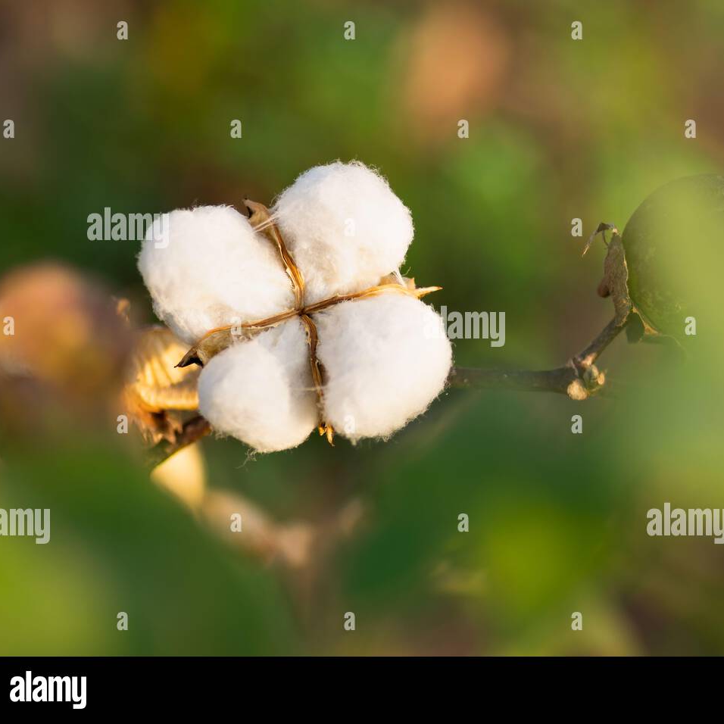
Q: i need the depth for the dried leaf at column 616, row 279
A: Estimated at 26.9 cm.
